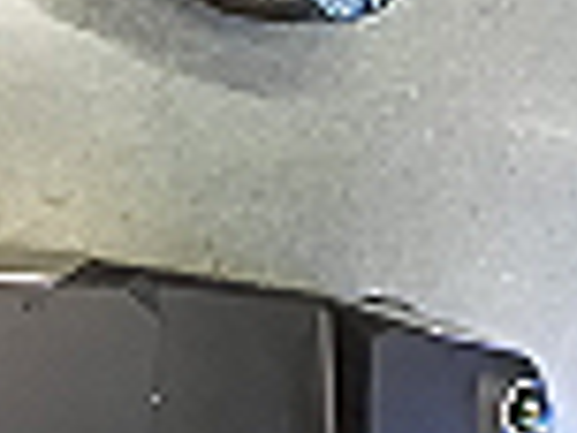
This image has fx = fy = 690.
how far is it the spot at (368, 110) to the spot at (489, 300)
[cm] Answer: 36.1 cm
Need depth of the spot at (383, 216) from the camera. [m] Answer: 0.979 m
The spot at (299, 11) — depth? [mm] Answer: 710 mm
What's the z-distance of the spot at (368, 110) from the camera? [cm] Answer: 96.5 cm
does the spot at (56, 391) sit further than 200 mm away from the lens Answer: Yep
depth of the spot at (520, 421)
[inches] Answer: 26.5 in
